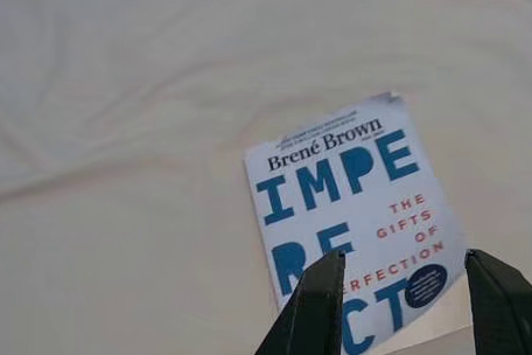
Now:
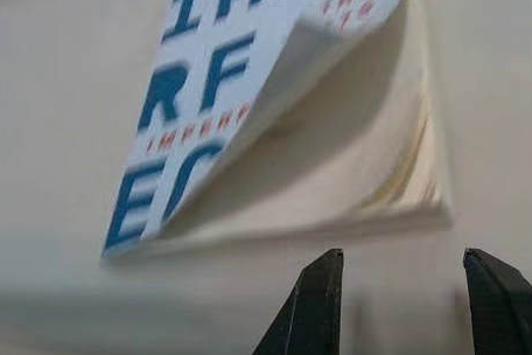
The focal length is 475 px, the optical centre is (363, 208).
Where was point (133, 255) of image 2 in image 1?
out of view
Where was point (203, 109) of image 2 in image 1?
hidden
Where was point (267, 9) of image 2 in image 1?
[348, 206]
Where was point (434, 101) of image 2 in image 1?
hidden
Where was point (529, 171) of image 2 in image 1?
hidden
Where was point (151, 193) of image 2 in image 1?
hidden
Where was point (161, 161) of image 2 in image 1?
hidden
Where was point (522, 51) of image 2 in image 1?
[497, 226]
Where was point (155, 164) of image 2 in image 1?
hidden
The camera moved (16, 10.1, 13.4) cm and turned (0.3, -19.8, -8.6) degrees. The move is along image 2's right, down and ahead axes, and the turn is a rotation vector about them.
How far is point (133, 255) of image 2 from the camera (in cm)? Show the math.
In image 1: out of view, so can't triangulate
Depth ≈ 18.7 cm
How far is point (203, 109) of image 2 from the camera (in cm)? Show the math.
In image 1: hidden, so can't triangulate
Depth ≈ 20.3 cm
